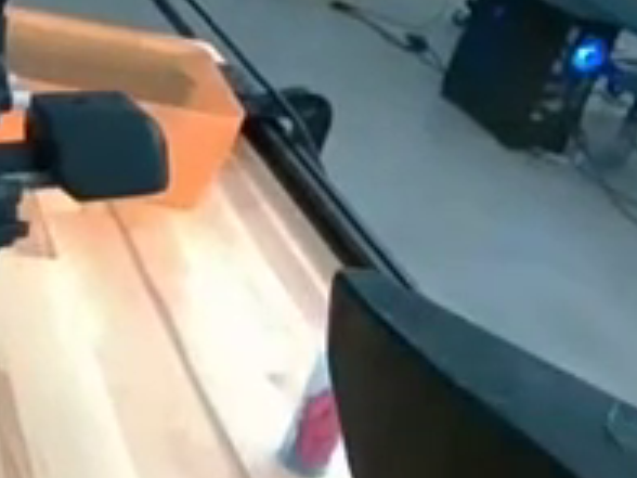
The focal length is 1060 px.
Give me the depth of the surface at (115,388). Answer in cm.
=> about 47.2 centimetres
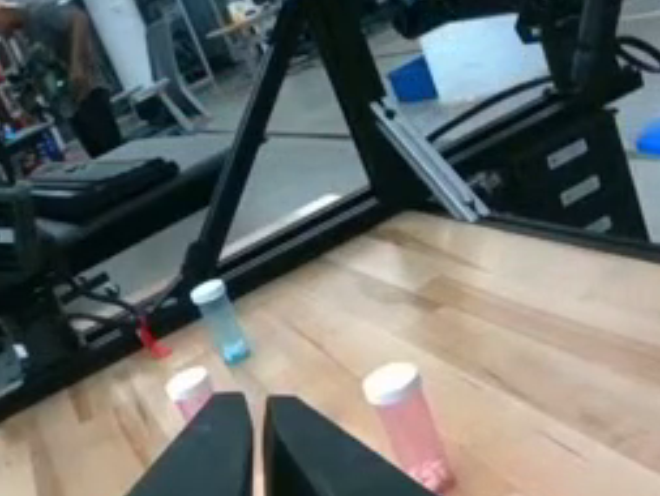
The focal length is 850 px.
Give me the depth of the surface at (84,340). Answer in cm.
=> about 62.9 centimetres
